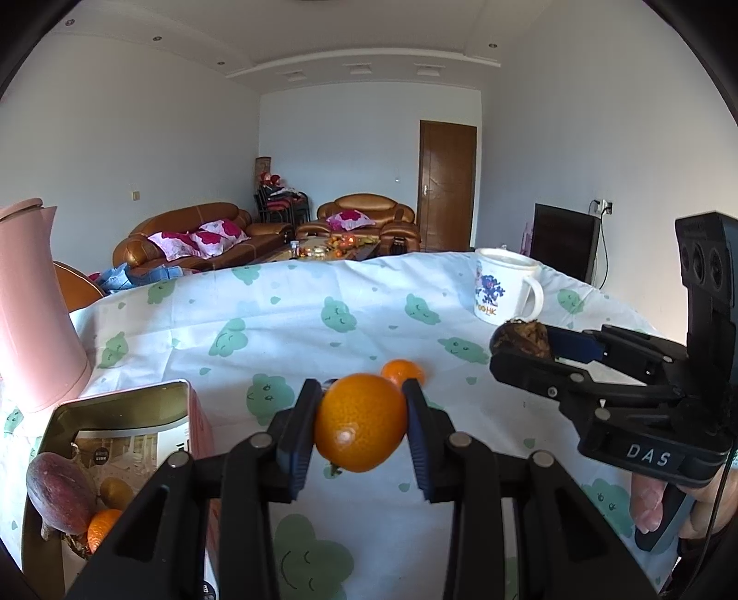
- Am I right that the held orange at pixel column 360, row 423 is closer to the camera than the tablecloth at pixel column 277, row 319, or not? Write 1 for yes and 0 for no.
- 1
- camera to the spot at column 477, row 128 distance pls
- 333.8 cm.
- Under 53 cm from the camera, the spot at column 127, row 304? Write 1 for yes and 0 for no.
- 1
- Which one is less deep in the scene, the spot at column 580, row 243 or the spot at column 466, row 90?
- The spot at column 580, row 243.
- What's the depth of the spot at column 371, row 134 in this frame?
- 361.9 cm.
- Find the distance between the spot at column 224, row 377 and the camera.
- 25.8 cm.
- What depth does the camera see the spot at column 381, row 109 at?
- 343.2 cm.
